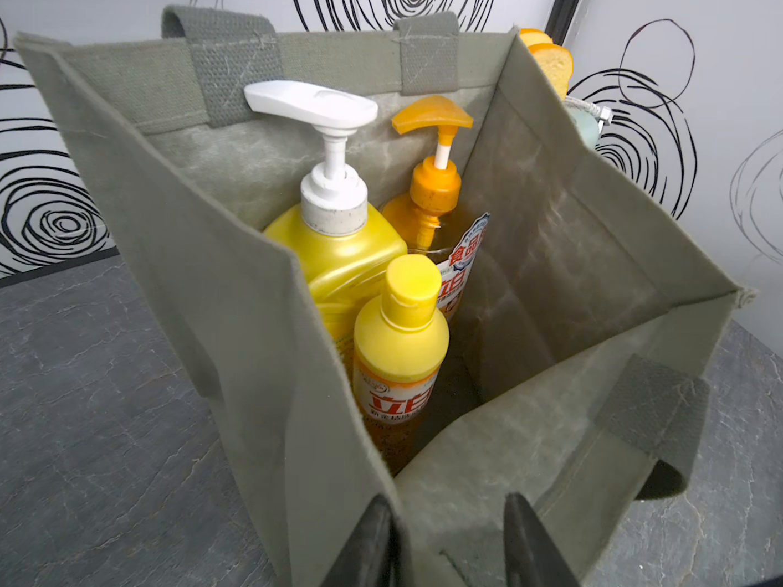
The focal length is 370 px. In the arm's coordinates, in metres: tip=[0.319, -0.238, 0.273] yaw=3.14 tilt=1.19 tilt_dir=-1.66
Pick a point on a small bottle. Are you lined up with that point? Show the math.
Small bottle: at (400, 328)
Spot straight below the gripper: (417, 544)
Offset right in the picture ≈ -0.012 m
Offset up in the picture ≈ 0.089 m
Picture right, in the arm's axes = (cos(yaw), sin(yaw)) = (cos(3.14), sin(3.14)) = (-1.000, 0.002)
Picture up, in the arm's axes = (-sin(yaw), cos(yaw)) = (-0.002, -1.000)
Move = offset right × picture right + offset up × picture up = -0.012 × (-1.000, 0.002) + 0.089 × (-0.002, -1.000) = (0.012, -0.089) m
Target = tip + move = (0.319, -0.238) + (0.012, -0.089) = (0.331, -0.327) m
Distance to move = √(0.012² + (-0.089)²) = 0.090 m
Lined up (within 0.02 m)? 0.090 ≥ 0.02, so no
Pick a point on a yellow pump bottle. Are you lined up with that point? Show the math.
Yellow pump bottle: at (345, 243)
Spot straight below the gripper: (417, 544)
Offset right in the picture ≈ -0.048 m
Offset up in the picture ≈ 0.133 m
Picture right, in the arm's axes = (cos(yaw), sin(yaw)) = (cos(3.14), sin(3.14)) = (-1.000, 0.002)
Picture up, in the arm's axes = (-sin(yaw), cos(yaw)) = (-0.002, -1.000)
Move = offset right × picture right + offset up × picture up = -0.048 × (-1.000, 0.002) + 0.133 × (-0.002, -1.000) = (0.048, -0.133) m
Target = tip + move = (0.319, -0.238) + (0.048, -0.133) = (0.367, -0.371) m
Distance to move = √(0.048² + (-0.133)²) = 0.141 m
Lined up (within 0.02 m)? 0.141 ≥ 0.02, so no
